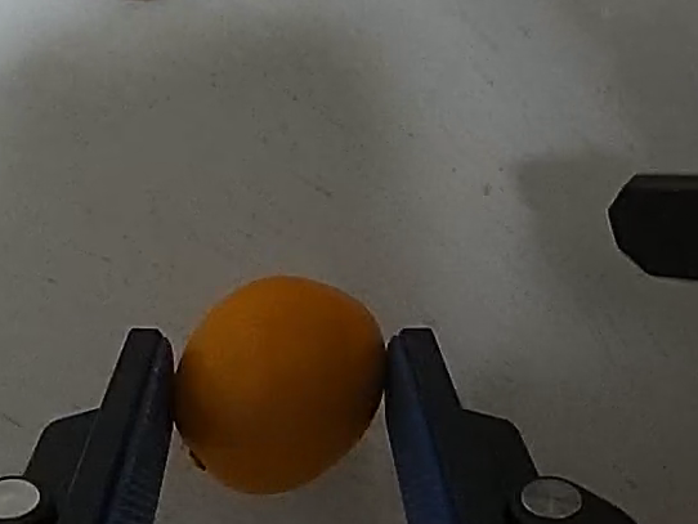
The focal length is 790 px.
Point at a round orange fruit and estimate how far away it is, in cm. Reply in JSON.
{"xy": [278, 385], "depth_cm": 10.9}
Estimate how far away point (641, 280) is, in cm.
16.9
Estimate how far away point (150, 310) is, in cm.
15.9
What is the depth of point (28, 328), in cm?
15.5
